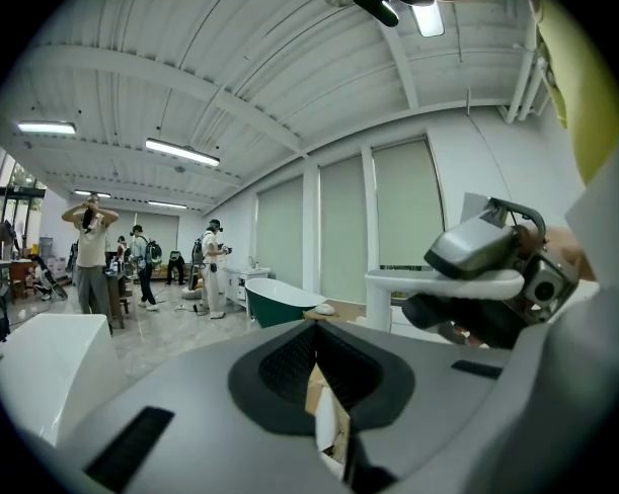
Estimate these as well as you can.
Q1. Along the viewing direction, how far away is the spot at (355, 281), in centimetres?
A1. Roughly 198.7 centimetres from the viewpoint.

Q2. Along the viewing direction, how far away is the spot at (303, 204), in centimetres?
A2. Roughly 242.9 centimetres from the viewpoint.

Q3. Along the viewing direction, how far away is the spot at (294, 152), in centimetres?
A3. Roughly 233.0 centimetres from the viewpoint.

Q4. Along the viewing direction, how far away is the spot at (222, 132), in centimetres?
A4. Roughly 183.8 centimetres from the viewpoint.

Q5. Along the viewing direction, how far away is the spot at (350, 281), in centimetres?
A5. Roughly 203.8 centimetres from the viewpoint.

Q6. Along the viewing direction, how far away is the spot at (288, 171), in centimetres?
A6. Roughly 269.3 centimetres from the viewpoint.

